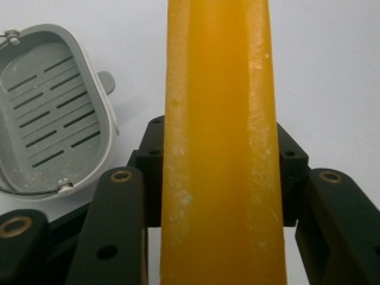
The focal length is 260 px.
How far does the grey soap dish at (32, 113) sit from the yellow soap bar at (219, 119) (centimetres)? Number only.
17.2
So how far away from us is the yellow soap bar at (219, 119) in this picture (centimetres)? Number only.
7.5
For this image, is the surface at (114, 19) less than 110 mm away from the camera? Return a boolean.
false
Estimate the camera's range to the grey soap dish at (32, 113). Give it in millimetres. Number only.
192
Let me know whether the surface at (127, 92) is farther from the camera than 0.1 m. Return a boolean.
true
